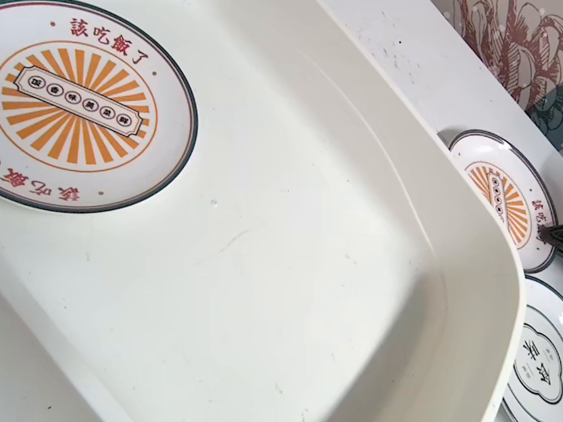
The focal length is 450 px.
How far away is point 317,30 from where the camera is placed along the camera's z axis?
42.6cm

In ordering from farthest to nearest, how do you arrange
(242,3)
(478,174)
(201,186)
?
(478,174) → (242,3) → (201,186)

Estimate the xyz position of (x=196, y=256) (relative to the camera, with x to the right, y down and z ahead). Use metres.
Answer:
(-0.063, 0.033, 0.350)

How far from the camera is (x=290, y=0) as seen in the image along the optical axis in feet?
1.40

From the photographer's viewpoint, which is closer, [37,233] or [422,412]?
[37,233]

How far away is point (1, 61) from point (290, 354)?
287 millimetres

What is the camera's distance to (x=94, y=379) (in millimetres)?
208

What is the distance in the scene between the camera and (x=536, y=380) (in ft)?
1.46

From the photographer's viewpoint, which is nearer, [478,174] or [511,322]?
[511,322]

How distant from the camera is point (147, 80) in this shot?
0.38 metres

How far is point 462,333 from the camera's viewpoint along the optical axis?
38.0 cm

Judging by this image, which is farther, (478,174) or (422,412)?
(478,174)

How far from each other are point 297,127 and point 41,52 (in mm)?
223

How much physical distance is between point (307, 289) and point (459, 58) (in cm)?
47.7

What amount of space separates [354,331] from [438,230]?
12.7cm

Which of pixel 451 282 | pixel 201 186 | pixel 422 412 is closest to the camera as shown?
pixel 422 412

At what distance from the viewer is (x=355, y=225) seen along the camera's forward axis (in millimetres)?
435

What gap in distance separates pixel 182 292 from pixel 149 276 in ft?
0.08

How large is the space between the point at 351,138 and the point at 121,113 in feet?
0.69

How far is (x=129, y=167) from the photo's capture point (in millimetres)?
344

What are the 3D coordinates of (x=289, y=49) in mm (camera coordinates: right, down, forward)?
(10, -147, 450)

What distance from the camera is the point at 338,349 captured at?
0.37 m

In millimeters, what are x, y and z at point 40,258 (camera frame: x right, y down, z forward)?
(-153, 29, 304)
